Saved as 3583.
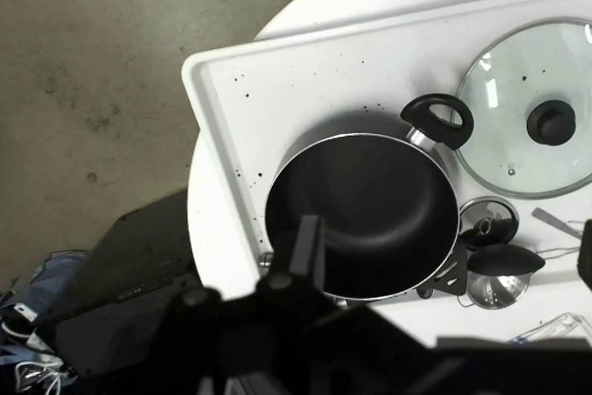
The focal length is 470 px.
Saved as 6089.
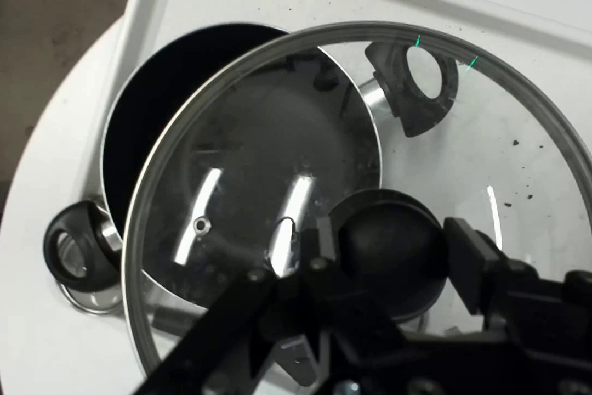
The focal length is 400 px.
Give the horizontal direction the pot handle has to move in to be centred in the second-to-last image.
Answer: Left.
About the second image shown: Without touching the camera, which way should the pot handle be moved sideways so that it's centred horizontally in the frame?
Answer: Right.
